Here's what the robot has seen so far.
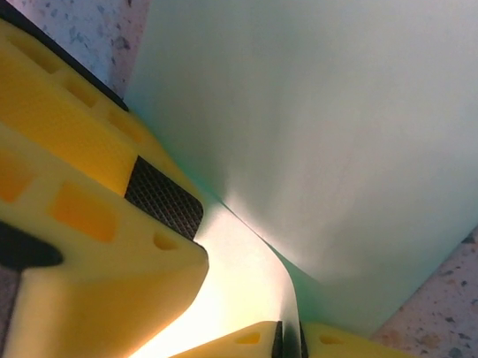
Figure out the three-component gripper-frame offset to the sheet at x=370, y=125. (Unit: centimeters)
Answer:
1.7 centimetres to the right / 5.5 centimetres up / 0.7 centimetres forward
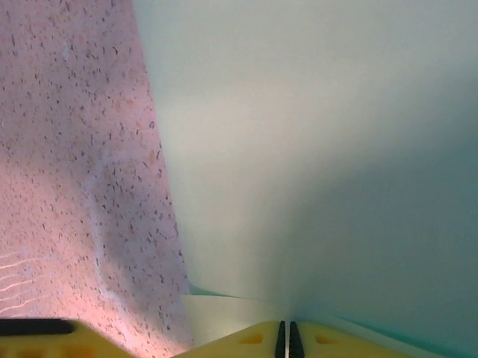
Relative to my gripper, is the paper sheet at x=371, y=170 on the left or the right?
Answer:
Right
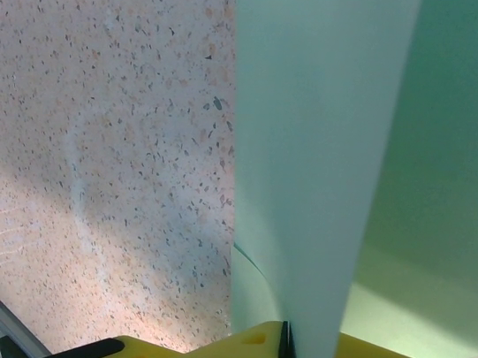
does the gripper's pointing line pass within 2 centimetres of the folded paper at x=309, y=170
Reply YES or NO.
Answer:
NO
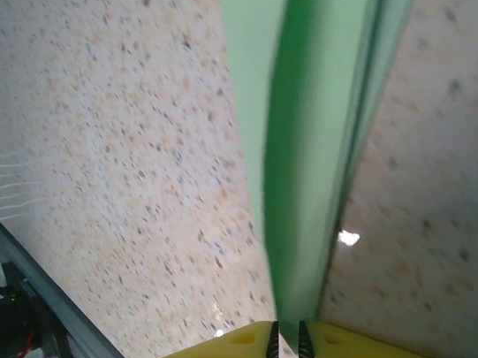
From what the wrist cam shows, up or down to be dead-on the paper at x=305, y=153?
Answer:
Up
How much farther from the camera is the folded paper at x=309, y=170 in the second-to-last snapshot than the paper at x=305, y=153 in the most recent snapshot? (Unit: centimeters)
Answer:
2.2 centimetres
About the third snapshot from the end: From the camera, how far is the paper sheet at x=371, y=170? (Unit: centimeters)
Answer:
Approximately 7.1 centimetres
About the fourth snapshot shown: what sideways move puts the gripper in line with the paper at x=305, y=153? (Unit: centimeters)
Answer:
0.4 centimetres to the right
